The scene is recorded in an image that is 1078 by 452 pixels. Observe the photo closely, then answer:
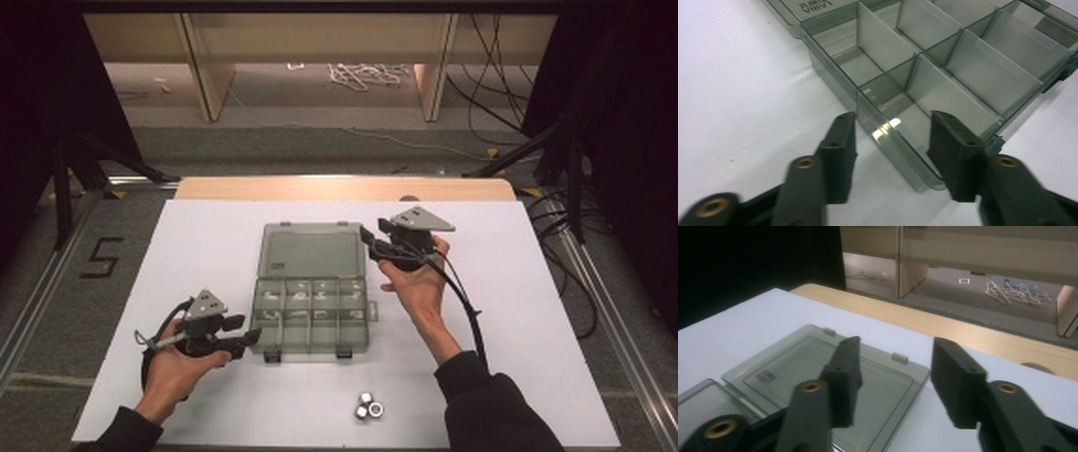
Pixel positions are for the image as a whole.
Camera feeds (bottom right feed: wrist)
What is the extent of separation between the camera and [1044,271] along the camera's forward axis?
1.178 m

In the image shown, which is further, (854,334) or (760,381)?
(854,334)

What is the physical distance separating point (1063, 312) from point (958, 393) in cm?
183.6

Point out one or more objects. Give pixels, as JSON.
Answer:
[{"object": "lid", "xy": [819, 367]}]

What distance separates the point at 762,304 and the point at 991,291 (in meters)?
1.917

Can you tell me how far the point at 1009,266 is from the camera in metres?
1.242

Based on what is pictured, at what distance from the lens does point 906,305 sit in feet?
5.729

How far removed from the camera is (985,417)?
2.61 inches

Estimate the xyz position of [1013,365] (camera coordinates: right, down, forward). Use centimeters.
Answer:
(17.7, 3.5, 26.5)

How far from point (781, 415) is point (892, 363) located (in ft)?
0.724

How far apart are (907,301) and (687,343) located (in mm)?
1620

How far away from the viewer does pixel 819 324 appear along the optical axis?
0.363 metres

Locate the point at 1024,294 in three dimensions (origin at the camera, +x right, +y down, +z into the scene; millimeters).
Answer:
(1265, -387, 1761)

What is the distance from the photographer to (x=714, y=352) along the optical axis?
0.315 m

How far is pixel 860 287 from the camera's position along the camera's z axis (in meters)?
1.974

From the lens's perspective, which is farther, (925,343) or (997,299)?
(997,299)

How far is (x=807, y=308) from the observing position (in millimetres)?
410

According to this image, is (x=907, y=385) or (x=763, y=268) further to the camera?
(x=763, y=268)
